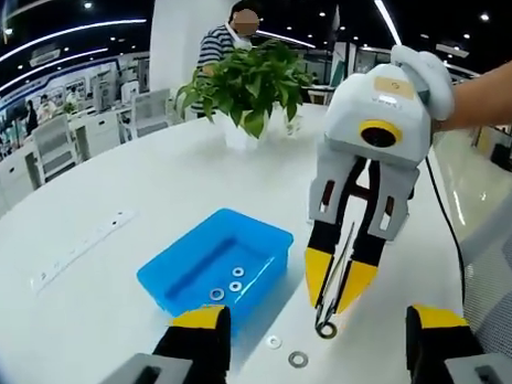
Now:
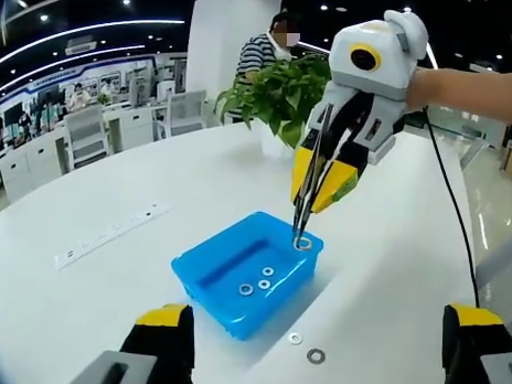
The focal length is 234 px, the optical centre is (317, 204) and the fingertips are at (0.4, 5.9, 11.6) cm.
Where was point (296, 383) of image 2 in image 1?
out of view
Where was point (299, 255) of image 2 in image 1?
[269, 251]
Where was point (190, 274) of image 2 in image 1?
[158, 284]
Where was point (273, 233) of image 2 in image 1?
[239, 230]
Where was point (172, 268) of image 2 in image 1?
[138, 279]
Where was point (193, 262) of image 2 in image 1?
[160, 270]
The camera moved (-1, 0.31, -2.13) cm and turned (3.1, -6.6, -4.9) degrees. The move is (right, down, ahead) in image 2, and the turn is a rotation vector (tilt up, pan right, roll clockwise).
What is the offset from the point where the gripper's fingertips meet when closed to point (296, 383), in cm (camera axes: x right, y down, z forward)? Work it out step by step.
Match in image 1: out of view, so can't triangulate
Depth by eye: about 18.1 cm
Right of the camera: about -2.1 cm
Down from the camera: about 17.8 cm
From the fingertips = (right, down, depth) - fingertips = (-2.1, 17.8, 18.1) - (0.4, 5.9, 11.6) = (-2.5, 11.9, 6.5) cm
Would the fingertips close on that exact spot? no
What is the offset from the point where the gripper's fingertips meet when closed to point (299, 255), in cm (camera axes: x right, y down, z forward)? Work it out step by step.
Match in image 1: (269, 251)
Lens distortion: small
Corrected for the turn = (269, 251) rotated by (-3.1, 6.6, 4.9) degrees = (292, 260)
Shift in x = 292 - 299 = -7 px, too small to triangulate
Depth by eye: about 33.4 cm
Right of the camera = (x - centre x) * depth / focal length = (299 - 317) * 33.4 / 234 = -2.6 cm
Down from the camera = (y - centre y) * depth / focal length = (255 - 204) * 33.4 / 234 = 7.3 cm
From the fingertips = (right, down, depth) - fingertips = (-2.6, 7.3, 33.4) - (0.4, 5.9, 11.6) = (-3.0, 1.4, 21.8) cm
Would the fingertips close on that exact spot? no
